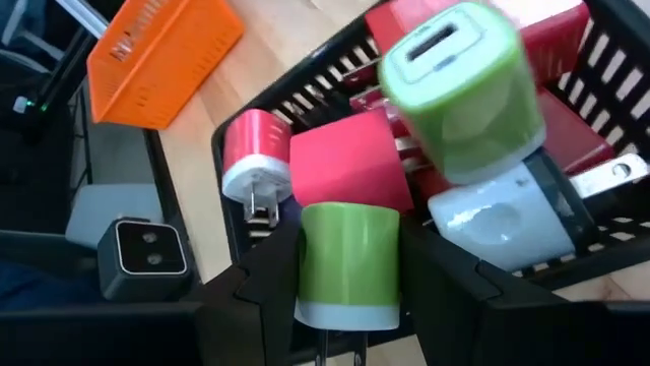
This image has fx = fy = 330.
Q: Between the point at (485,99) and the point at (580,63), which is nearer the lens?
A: point at (485,99)
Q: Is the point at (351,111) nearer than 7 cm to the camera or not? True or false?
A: false
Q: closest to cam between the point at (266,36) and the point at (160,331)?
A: point at (160,331)
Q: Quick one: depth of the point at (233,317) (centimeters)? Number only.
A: 5.0
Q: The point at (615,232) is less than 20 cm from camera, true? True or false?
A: true
